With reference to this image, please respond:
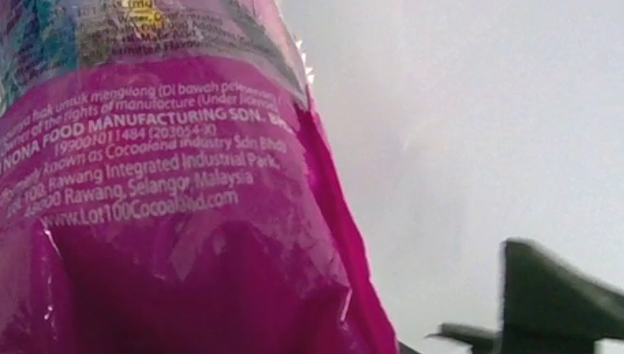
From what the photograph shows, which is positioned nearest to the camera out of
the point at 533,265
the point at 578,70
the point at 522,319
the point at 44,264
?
the point at 44,264

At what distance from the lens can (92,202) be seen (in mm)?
71

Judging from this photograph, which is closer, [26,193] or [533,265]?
[26,193]

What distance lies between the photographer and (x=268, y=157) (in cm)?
8.0

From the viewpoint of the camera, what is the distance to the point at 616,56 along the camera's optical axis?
713 millimetres

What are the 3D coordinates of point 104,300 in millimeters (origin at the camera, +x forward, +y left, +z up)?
(68, 25, -15)

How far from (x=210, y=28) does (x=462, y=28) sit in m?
0.692

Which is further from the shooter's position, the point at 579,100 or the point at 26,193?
the point at 579,100

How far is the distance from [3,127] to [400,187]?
72.7 centimetres

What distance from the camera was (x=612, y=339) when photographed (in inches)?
13.16

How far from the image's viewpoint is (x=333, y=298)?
0.074 meters

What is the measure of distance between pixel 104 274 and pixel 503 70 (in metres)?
0.726

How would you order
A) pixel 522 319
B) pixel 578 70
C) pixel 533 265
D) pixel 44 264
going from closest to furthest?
pixel 44 264, pixel 533 265, pixel 522 319, pixel 578 70

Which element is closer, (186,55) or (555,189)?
(186,55)

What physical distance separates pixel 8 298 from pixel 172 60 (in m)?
0.039

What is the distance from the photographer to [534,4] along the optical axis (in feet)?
2.357

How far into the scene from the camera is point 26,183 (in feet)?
0.239

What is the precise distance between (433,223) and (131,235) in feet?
2.445

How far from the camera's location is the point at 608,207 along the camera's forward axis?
74.4 centimetres

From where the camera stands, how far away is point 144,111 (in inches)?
3.07

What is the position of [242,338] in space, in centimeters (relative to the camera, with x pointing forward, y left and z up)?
(7.0, 0.9, -1.9)

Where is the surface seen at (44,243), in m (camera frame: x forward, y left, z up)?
(0.068, 0.033, -0.008)

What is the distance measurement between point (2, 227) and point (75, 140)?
0.050 feet
